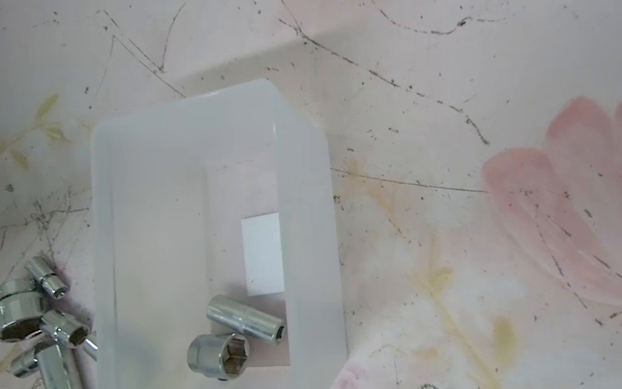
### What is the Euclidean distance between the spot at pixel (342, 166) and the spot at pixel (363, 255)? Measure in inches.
2.0 inches

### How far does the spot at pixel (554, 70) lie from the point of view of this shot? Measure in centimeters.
19.4 centimeters

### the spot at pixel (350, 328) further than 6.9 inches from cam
yes

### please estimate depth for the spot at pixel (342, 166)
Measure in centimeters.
24.4 centimeters

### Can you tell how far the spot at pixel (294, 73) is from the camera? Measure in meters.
0.263 meters

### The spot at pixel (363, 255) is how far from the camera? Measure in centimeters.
23.4 centimeters

